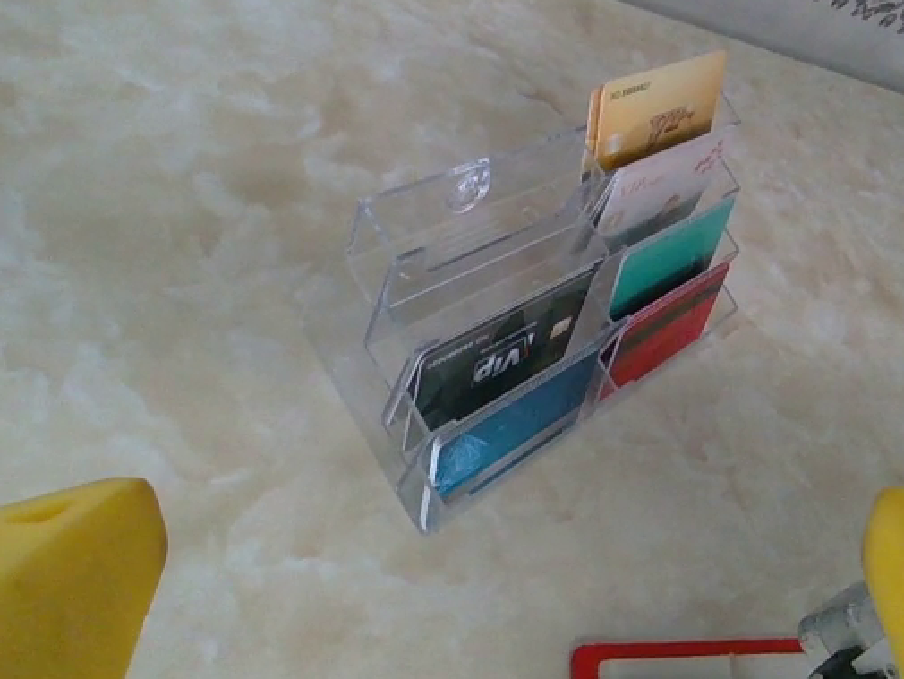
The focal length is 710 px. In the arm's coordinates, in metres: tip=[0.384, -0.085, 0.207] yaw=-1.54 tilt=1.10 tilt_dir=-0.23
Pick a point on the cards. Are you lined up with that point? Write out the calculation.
Cards: pixel (665, 248)
Going straight down, the gripper lands at: (255, 636)
Offset right in the image ≈ 0.135 m
Offset up in the image ≈ 0.155 m
Image right, in the arm's axes = (cos(yaw), sin(yaw)) = (cos(-1.54), sin(-1.54)) = (0.031, -1.000)
Image up, in the arm's axes = (-sin(yaw), cos(yaw)) = (1.000, 0.031)
Move = offset right × image right + offset up × image up = 0.135 × (0.031, -1.000) + 0.155 × (1.000, 0.031) = (0.159, -0.130) m
Goal = tip + move = (0.384, -0.085) + (0.159, -0.130) = (0.543, -0.215) m
Distance to move = √(0.159² + (-0.130)²) = 0.205 m
Lined up (within 0.02 m)? 0.205 ≥ 0.02, so no
